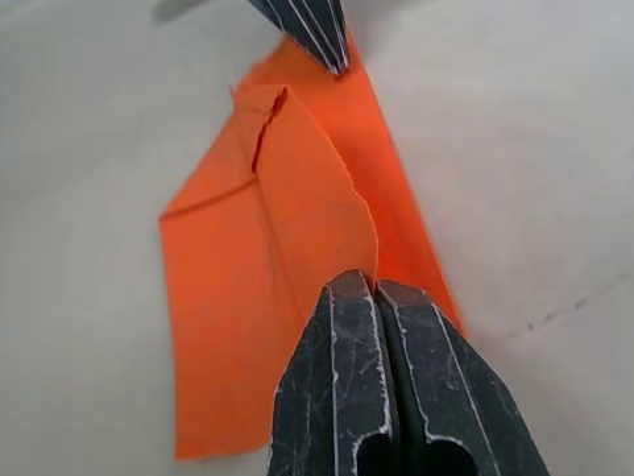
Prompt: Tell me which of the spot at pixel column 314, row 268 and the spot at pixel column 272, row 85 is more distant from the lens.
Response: Probably the spot at pixel column 272, row 85.

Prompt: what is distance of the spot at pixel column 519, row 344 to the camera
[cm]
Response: About 10.0cm.

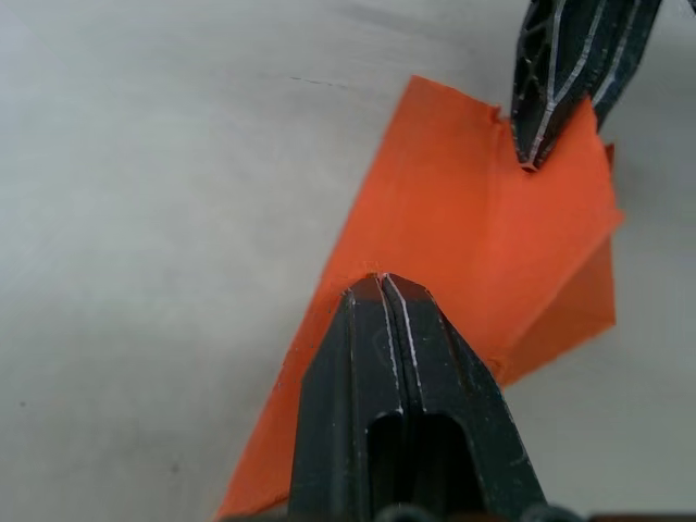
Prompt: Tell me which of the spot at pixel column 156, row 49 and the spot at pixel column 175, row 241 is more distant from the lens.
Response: Probably the spot at pixel column 156, row 49.

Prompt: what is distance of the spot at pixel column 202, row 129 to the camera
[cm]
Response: About 12.5cm.

